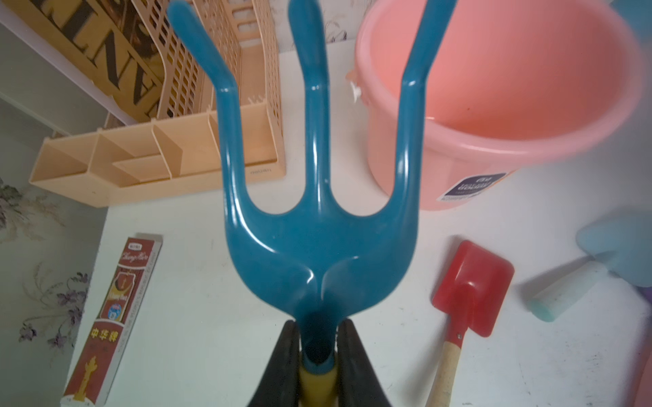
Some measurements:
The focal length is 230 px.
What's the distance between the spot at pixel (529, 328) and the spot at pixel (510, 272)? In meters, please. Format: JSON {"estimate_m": 0.062}
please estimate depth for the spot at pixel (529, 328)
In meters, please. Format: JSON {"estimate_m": 0.266}
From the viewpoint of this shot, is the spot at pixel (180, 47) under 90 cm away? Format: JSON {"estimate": true}
